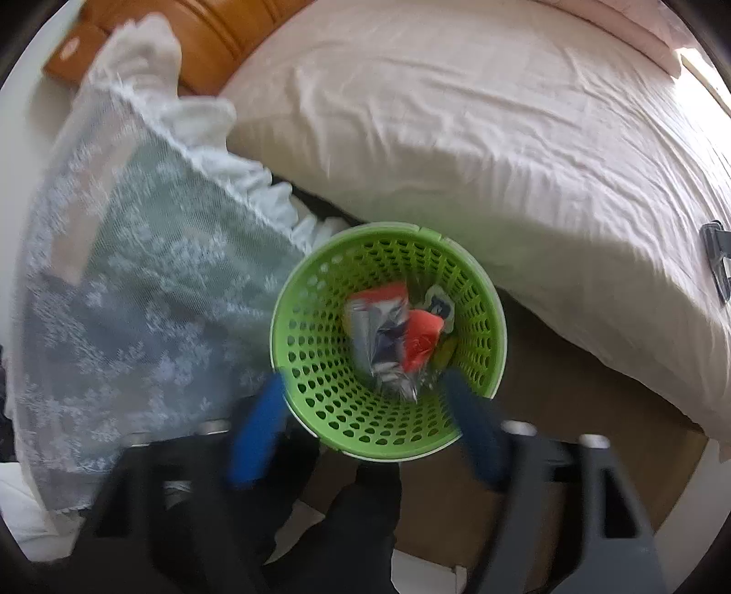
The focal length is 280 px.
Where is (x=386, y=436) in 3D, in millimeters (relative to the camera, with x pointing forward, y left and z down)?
(326, -28, 170)

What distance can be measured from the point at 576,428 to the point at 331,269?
88.6cm

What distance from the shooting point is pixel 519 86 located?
32.1cm

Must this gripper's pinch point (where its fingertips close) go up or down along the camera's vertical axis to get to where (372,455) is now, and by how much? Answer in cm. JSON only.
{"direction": "down", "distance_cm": 13.5}

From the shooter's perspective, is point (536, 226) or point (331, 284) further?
point (331, 284)

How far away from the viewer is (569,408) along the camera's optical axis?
0.658 metres

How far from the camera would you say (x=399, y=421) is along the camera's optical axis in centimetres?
37.1

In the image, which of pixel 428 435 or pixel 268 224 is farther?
pixel 268 224

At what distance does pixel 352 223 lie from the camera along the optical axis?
1.597 ft

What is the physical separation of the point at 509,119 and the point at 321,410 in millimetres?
495

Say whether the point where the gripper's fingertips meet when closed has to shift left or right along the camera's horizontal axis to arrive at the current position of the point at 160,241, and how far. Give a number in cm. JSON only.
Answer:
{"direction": "left", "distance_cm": 20.4}

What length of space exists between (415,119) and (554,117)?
234mm

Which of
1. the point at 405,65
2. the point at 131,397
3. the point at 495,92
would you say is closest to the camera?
the point at 131,397

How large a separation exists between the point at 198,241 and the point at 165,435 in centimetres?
31.0

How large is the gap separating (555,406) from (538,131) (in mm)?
758

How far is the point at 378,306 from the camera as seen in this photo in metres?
0.432

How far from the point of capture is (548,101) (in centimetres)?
30.5

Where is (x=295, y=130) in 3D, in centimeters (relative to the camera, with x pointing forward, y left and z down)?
(40.8, 11.8, -29.2)

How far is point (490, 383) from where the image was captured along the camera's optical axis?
26.1 cm

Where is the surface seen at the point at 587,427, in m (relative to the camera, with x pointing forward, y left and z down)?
(0.624, -0.718, 0.408)

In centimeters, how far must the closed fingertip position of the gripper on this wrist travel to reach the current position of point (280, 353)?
22.6

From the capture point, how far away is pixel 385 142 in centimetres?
35.9

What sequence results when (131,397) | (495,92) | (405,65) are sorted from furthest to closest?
(405,65) > (495,92) > (131,397)

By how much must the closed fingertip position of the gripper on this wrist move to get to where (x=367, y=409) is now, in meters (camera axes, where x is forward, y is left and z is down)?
(0.292, -0.003, 0.133)

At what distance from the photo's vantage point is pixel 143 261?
213 millimetres

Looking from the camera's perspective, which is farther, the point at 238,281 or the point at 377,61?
the point at 377,61

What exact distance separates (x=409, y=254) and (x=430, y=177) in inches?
4.31
